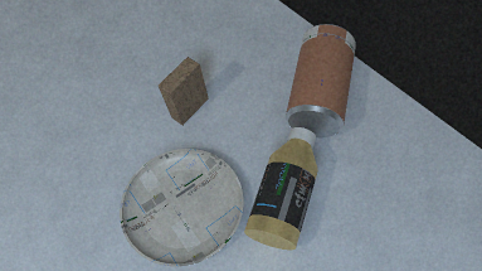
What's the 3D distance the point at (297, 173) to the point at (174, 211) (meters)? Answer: 0.143 meters
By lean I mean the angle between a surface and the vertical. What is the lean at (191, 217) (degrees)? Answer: 90°
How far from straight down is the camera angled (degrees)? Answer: 28°
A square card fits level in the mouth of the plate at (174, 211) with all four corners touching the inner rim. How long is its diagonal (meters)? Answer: 0.126 meters
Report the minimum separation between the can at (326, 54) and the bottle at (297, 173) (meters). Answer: 0.010 meters
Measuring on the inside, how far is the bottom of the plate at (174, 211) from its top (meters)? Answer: 0.012 meters
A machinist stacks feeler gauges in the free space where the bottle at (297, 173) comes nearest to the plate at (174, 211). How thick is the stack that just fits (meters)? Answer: 0.012 meters
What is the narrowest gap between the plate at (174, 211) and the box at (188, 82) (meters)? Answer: 0.038 meters
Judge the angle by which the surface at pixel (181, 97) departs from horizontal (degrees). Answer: 90°
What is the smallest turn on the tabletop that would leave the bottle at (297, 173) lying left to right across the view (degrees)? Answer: 71°
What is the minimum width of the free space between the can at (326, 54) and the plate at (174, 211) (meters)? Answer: 0.082 meters
